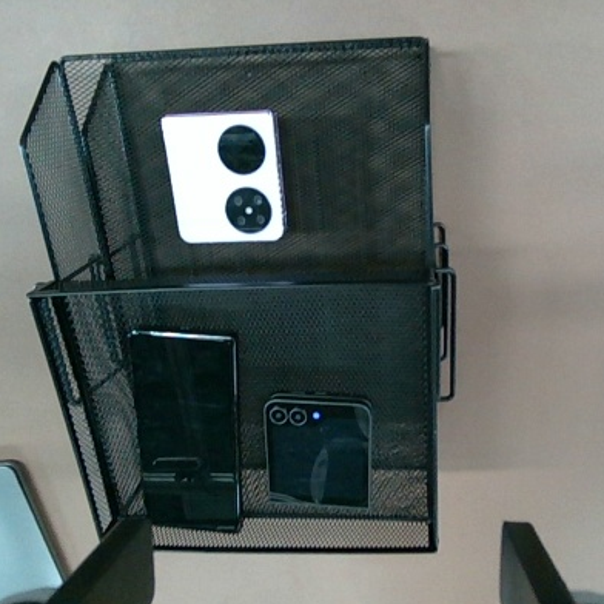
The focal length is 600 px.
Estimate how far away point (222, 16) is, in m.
0.441
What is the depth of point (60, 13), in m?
0.446
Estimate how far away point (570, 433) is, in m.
0.551
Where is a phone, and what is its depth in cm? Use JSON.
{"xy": [185, 372], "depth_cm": 40.4}
